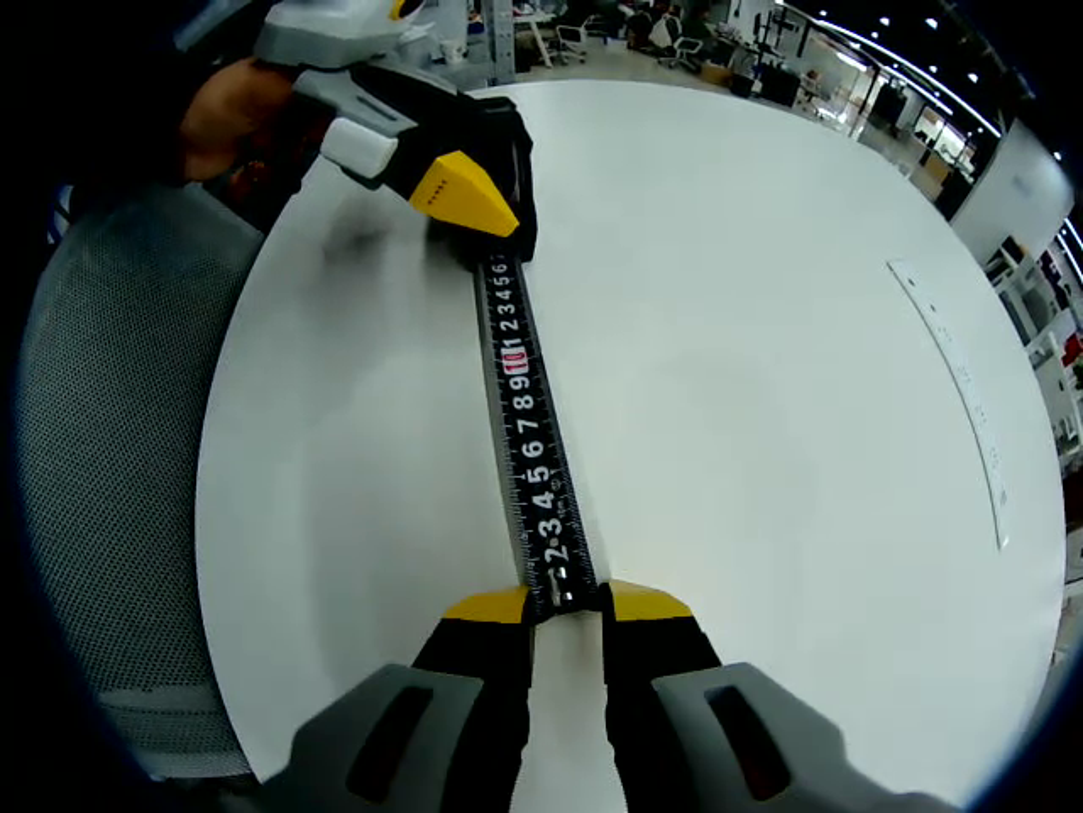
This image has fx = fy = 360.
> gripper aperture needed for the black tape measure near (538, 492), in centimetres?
2.3 cm
